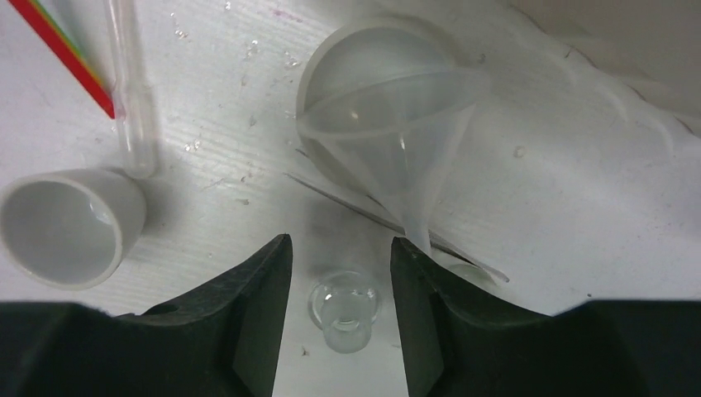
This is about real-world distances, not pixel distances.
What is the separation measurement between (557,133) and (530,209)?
3.8 centimetres

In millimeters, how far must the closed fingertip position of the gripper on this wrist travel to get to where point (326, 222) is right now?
25

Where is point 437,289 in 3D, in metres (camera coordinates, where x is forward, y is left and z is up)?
(0.087, -0.022, -0.022)

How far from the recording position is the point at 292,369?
20.0 cm

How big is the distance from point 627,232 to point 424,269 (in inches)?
5.75

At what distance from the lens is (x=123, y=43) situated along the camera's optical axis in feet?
0.471

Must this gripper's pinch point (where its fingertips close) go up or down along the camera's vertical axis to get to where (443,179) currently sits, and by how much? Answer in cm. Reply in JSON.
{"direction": "up", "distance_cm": 2.7}

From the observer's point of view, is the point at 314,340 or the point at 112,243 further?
the point at 314,340

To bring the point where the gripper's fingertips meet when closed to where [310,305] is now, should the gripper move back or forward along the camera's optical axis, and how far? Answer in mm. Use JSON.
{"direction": "forward", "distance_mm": 38}

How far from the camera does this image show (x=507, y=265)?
0.185m

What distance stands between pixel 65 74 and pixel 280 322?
0.135m

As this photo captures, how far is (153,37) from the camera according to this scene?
0.144m

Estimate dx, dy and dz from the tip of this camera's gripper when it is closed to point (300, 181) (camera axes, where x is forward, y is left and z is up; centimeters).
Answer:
(1.7, 1.9, 2.6)

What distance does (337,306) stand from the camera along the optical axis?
180 mm

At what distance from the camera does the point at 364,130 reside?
15.5 centimetres

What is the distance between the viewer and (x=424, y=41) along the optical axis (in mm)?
148

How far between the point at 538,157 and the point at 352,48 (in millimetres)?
100

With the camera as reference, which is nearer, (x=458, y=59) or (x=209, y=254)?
(x=458, y=59)

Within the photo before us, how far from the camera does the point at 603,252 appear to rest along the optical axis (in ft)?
0.609

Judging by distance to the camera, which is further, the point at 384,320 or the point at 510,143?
the point at 384,320

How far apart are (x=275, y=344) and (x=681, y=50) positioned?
0.206 metres

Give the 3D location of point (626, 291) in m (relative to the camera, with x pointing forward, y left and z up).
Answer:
(0.194, -0.152, -0.051)

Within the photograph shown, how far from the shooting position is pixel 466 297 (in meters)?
0.082

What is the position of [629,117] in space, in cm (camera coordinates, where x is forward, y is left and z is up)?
(16.3, -13.0, 3.7)

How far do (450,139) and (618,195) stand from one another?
0.305 feet
